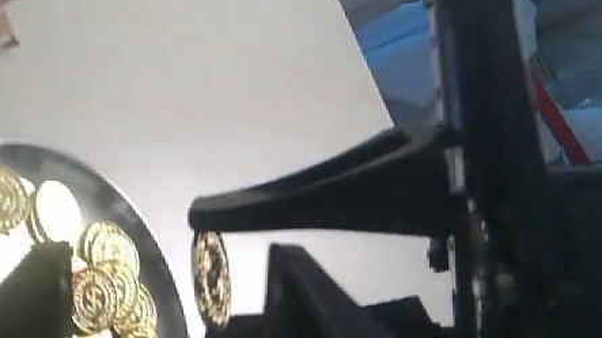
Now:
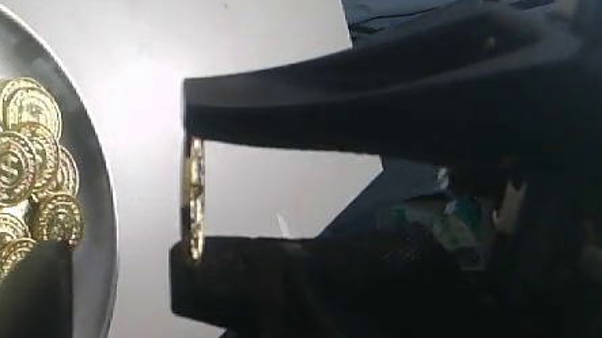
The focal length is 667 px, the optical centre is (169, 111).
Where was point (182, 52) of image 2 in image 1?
hidden
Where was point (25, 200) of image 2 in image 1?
[107, 329]
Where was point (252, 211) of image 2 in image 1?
out of view
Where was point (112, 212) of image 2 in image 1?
out of view
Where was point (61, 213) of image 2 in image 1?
out of view
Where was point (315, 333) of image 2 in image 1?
on the gripper
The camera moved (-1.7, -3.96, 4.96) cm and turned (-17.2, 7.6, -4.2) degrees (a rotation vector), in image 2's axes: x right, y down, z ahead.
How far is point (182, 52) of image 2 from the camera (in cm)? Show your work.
In image 1: hidden, so can't triangulate
Depth by eye ≈ 48.8 cm
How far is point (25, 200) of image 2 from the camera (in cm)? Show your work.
In image 1: (107, 329)
Lens distortion: small
Corrected for the turn = (107, 329) rotated by (17.2, -7.6, 4.2) degrees = (13, 116)
Parallax in y = 116 - 200 = -84 px
Pixels from centre = 116 - 111 = 5 px
Depth = (focal length × move down - pixels from centre × move ahead) / parallax = (667 × (-3.96) - 5 × 4.96) / (-84) = (-2641.32 - 24.8) / (-84) = -2666.12 / (-84) = 31.7 cm
